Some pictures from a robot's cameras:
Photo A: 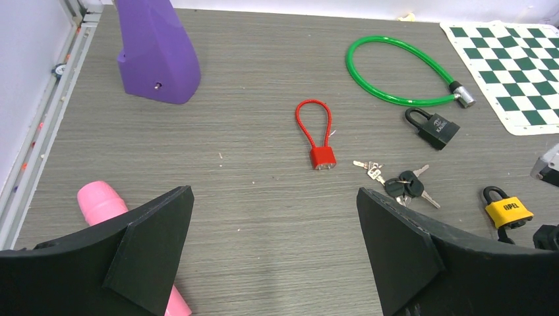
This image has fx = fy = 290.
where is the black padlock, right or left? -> right
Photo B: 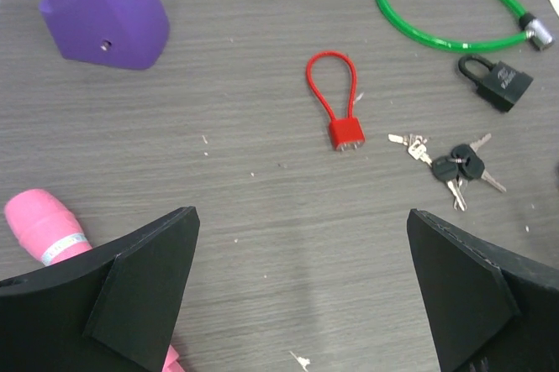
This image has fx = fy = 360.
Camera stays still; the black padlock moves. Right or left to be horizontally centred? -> left
